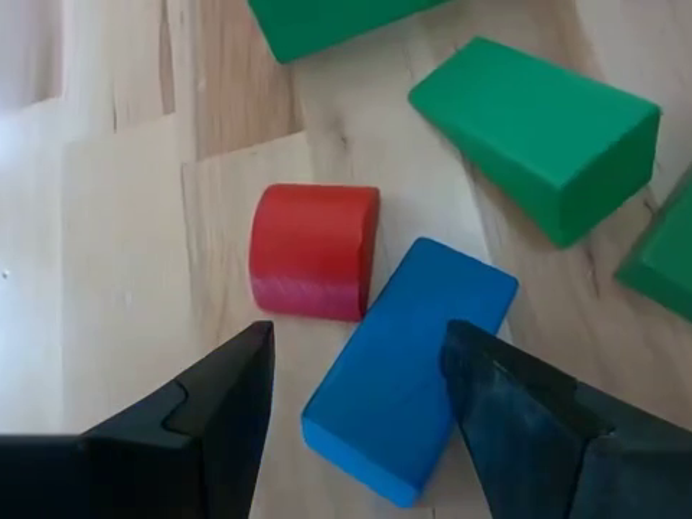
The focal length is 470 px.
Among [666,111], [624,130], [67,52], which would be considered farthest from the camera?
[67,52]

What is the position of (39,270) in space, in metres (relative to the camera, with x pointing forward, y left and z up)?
(0.152, 0.104, -0.004)

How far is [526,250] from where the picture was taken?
0.127 meters

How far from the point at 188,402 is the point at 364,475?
0.054 m

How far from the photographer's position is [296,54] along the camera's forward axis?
6.00 inches

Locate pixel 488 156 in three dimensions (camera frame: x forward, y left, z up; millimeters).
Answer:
(124, -37, 27)

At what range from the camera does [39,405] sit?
0.459ft

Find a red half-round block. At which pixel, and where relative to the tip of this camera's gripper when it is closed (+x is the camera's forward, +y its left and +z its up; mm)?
(313, 250), offset (7, 13, 22)

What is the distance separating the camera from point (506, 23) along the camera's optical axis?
145 millimetres

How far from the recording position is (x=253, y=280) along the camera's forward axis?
0.123 meters

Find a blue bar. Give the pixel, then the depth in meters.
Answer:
(407, 366), 0.112 meters

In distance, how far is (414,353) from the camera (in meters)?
0.114

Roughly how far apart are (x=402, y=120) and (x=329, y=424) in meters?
0.090

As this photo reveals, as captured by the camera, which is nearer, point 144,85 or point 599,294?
point 599,294

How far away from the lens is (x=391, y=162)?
0.460 feet

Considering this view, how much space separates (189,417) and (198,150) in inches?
4.41

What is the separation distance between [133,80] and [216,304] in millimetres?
92

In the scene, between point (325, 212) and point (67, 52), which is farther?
point (67, 52)

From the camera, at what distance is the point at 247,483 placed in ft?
0.260
